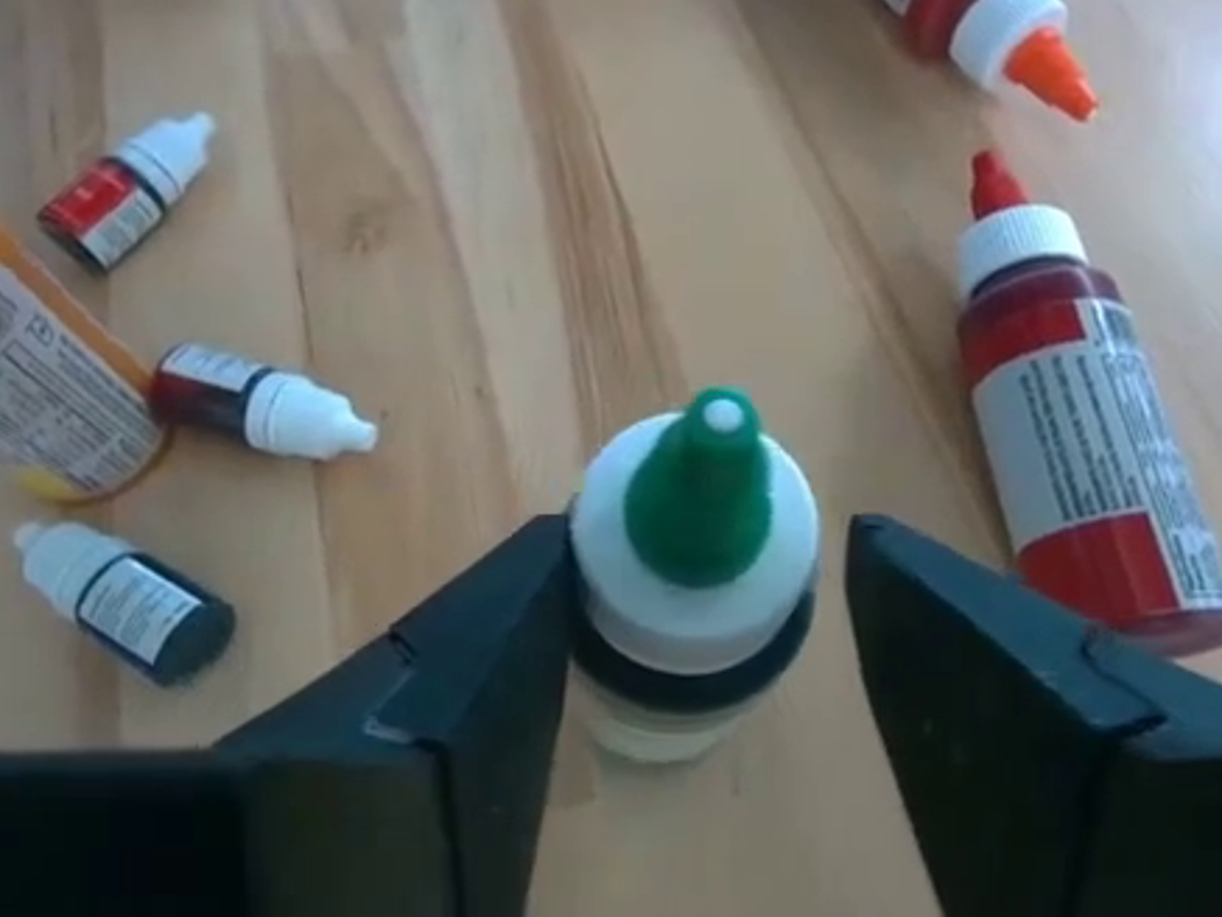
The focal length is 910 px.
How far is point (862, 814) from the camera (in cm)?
17.2
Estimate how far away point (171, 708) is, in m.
0.179
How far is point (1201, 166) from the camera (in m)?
0.244
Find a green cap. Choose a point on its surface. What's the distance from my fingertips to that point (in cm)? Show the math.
Where the fingertips would meet: pixel (731, 568), depth ≈ 10.9 cm
Green cap: pixel (697, 487), depth ≈ 8.8 cm
Forward = object depth - fingertip depth = 8.8 - 10.9 = -2.1 cm
Right of the fingertips ≈ -0.5 cm
Down from the fingertips ≈ -1.1 cm
Distance = sqrt(forward^2 + right^2 + down^2) = sqrt((-2.1)^2 + (-0.5)^2 + (-1.1)^2) = 2.4 cm
